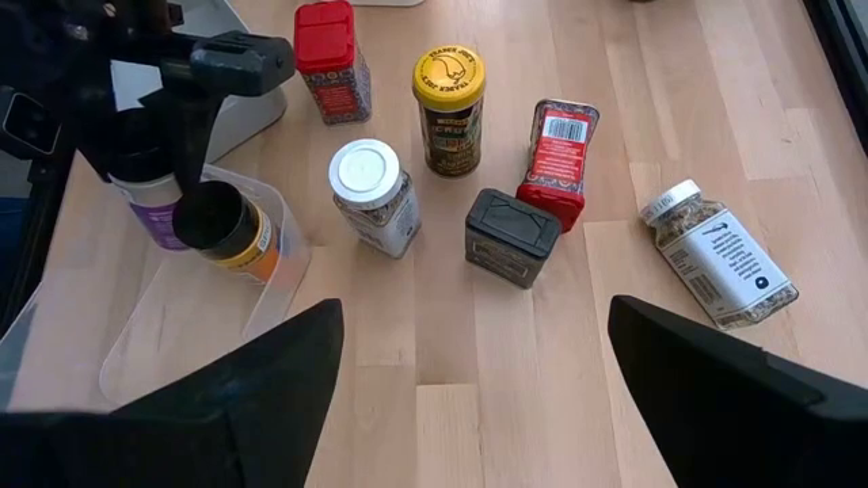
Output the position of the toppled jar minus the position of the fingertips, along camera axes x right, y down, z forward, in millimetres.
(187, -11, 196)

